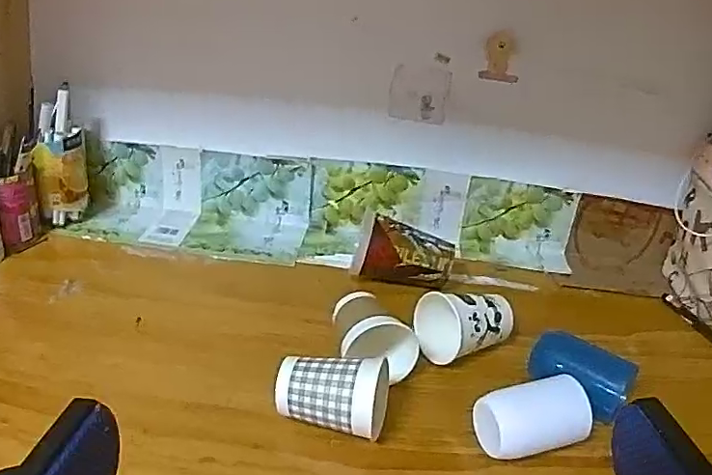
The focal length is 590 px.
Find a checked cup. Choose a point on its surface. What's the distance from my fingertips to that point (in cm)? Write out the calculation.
Where the fingertips would meet: at (358, 388), depth: about 13.1 cm
Checked cup: at (331, 394), depth: about 45.6 cm
Ahead = object depth - fingertip depth = 45.6 - 13.1 = 32.5 cm
Right of the fingertips: about -2.2 cm
Down from the fingertips: about 9.2 cm
Straight-line distance = sqrt(ahead^2 + right^2 + down^2) = sqrt(32.5^2 + (-2.2)^2 + 9.2^2) = 33.8 cm
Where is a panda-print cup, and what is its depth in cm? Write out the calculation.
Pixel: (462, 326)
Edge pixels: (464, 293), (464, 357)
Apparent span = 357 - 293 = 64 px
True span: about 6.2 cm
Distance = focal length * true span / apparent span = 590 * 6.2 / 64 = 57.2 cm
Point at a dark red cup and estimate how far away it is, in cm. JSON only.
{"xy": [402, 253], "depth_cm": 67.5}
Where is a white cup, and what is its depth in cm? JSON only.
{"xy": [533, 415], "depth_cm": 45.9}
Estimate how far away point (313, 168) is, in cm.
78.5
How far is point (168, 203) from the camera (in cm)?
82.0
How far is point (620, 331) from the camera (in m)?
0.665
